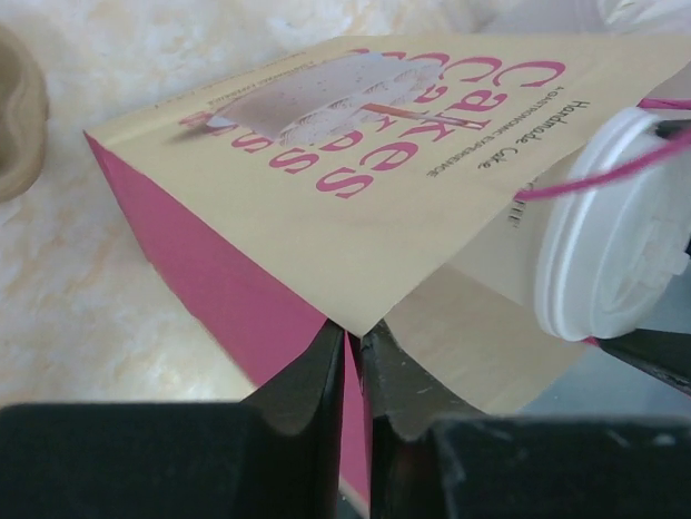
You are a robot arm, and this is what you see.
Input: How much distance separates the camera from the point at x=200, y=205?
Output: About 19.7 cm
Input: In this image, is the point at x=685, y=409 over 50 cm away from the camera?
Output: Yes
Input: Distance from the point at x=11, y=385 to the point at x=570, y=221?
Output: About 35.9 cm
